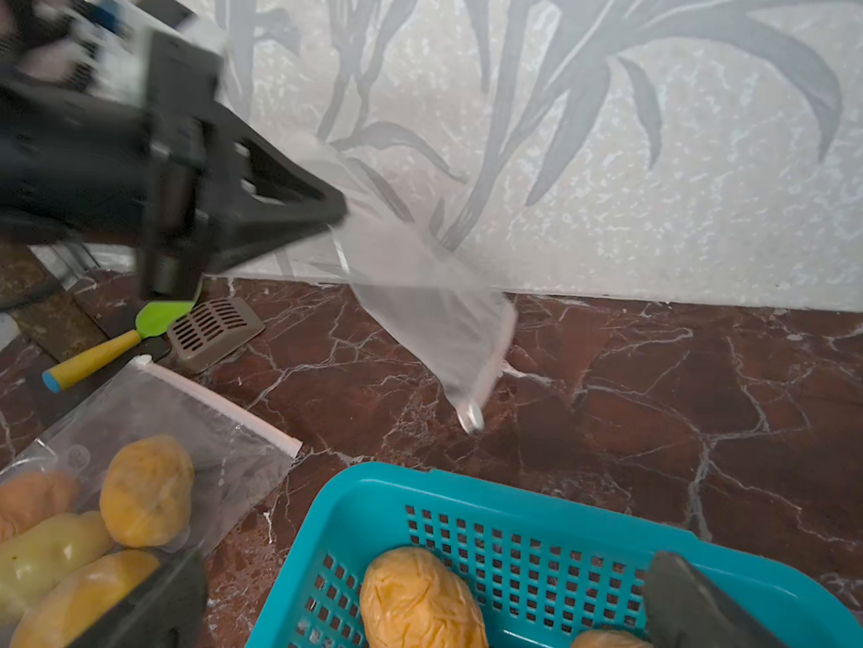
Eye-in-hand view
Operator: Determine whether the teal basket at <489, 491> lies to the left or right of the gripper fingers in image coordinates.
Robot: Right.
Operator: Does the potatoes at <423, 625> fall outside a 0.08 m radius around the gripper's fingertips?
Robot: Yes.
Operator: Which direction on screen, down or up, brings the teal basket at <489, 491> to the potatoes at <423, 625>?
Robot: Down.
